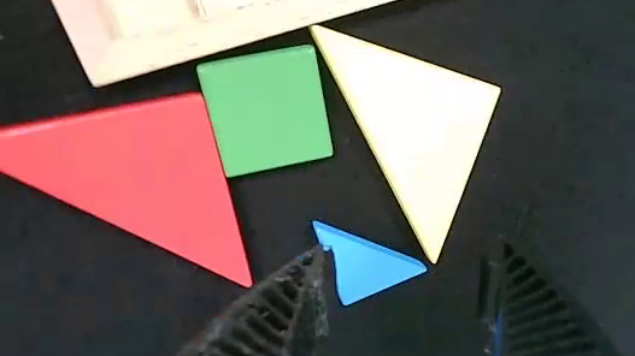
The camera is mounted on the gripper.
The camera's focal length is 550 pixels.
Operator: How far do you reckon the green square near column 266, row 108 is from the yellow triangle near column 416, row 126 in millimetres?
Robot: 51 mm
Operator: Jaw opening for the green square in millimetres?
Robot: 35 mm
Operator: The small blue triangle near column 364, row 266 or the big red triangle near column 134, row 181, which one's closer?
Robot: the big red triangle
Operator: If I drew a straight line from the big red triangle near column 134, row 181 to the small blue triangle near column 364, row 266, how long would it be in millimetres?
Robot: 81 mm
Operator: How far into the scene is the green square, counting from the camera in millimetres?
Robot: 170 mm
